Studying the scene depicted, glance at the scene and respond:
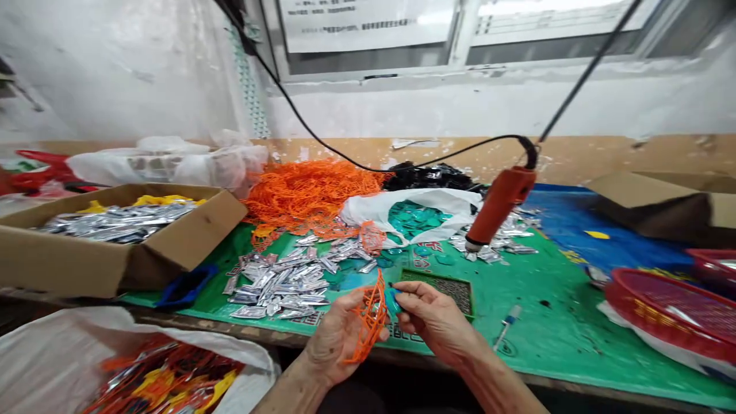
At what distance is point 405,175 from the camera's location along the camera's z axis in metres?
0.813

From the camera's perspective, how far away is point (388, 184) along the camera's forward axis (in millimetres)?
755

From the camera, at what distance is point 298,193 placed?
0.691 meters

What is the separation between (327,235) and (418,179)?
49.8 cm

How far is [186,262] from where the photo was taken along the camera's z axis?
36.3 centimetres

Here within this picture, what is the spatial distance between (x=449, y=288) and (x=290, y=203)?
585 millimetres

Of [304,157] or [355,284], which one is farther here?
[304,157]

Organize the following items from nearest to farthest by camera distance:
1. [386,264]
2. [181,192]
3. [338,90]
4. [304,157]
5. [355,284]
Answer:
[355,284] → [386,264] → [181,192] → [338,90] → [304,157]

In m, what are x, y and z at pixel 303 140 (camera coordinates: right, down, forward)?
(-0.292, -0.476, 0.946)

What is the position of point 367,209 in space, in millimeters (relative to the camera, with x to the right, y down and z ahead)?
(23, -2, 560)

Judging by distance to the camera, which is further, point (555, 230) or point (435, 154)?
point (435, 154)

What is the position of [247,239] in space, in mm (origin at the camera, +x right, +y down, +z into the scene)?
(-350, 122, 567)

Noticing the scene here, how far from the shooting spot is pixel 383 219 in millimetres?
555

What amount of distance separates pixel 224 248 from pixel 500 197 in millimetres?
687

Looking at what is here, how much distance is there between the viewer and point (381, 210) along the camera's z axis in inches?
21.54

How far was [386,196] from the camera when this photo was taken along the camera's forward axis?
23.10 inches

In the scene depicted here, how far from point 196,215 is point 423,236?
0.582 m

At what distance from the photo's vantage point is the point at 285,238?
1.878 feet

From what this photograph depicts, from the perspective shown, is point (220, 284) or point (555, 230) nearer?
point (220, 284)

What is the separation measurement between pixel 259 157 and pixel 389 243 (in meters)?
0.684

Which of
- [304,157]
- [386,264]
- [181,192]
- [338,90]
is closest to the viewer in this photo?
[386,264]

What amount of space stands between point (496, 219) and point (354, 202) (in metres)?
0.410

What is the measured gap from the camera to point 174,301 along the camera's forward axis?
0.364m
